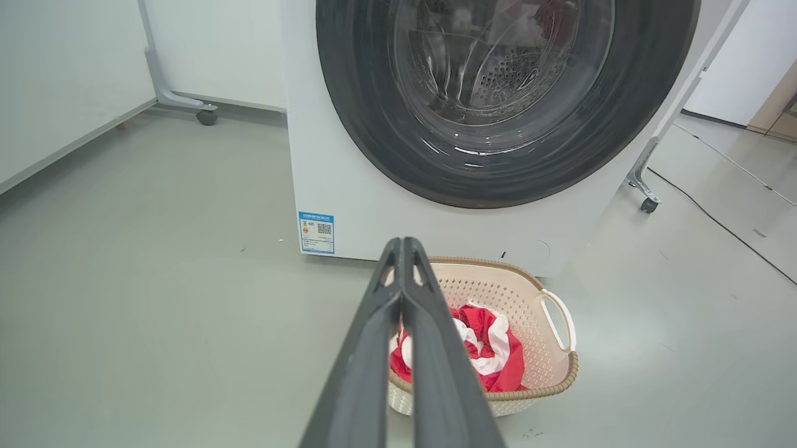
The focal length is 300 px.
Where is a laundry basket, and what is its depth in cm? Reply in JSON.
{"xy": [490, 284], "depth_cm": 57.1}
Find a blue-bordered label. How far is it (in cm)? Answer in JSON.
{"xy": [316, 224], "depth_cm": 62.1}
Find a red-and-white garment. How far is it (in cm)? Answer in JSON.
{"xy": [494, 347], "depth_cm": 54.1}
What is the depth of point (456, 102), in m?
0.508
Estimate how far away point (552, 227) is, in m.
0.623
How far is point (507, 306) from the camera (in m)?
0.580
